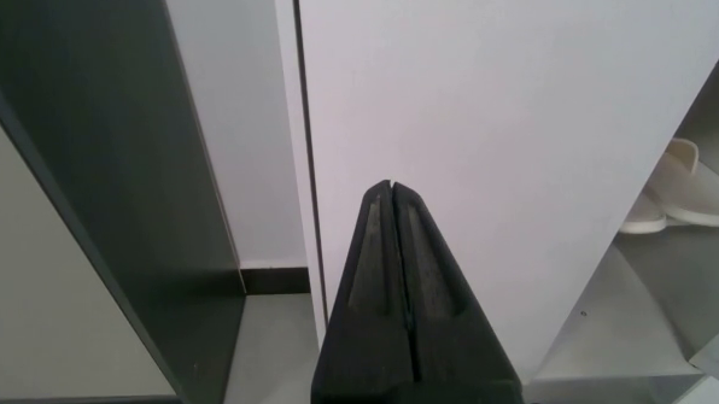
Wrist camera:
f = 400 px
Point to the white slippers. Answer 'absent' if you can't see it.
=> x=682, y=188
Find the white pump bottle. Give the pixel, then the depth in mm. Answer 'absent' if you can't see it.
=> absent
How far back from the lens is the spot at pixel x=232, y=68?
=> 460 mm.
